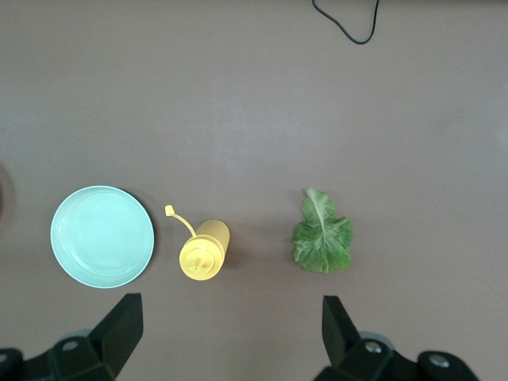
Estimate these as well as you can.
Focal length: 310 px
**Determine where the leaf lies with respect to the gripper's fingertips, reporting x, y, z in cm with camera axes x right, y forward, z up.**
(13.5, 41.7, -2.7)

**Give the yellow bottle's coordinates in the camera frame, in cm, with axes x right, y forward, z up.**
(-7.4, 43.3, -8.7)

